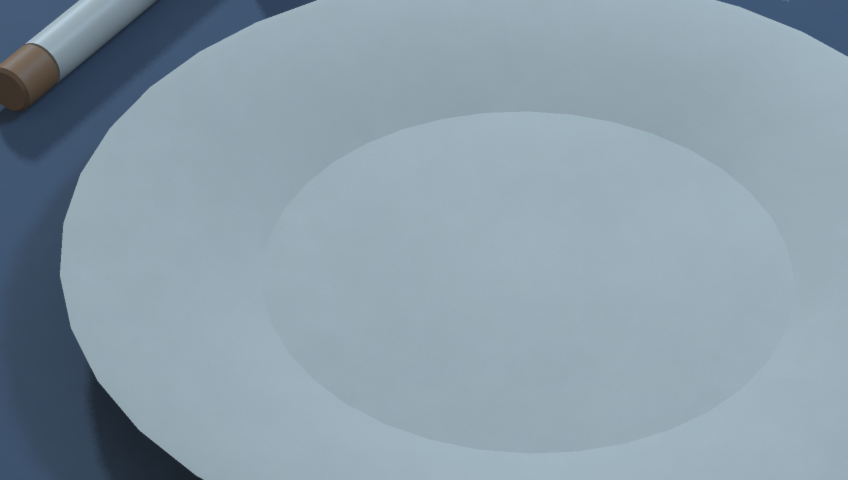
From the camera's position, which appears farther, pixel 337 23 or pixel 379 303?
pixel 337 23

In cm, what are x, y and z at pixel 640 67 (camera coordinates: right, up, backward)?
(6.1, 4.8, -78.2)

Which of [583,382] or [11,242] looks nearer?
[583,382]

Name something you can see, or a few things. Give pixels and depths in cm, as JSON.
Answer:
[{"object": "plate", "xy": [478, 246], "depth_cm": 73.1}]

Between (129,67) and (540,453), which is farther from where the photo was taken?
(129,67)

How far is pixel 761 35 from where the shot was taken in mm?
785

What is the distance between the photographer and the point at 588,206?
74.4 cm

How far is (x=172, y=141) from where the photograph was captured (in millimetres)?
750

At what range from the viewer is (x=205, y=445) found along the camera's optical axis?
0.656 metres

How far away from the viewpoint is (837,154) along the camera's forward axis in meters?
0.749

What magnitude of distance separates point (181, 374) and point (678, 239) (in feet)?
0.463

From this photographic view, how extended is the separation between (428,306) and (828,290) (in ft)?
0.336

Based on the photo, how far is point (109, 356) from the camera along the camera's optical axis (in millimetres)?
679

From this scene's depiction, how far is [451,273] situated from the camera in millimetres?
722

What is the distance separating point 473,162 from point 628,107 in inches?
1.93

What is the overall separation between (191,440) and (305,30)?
6.70 inches

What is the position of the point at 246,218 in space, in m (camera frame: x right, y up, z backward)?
(-0.047, 0.006, -0.736)

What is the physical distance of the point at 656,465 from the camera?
0.660 m
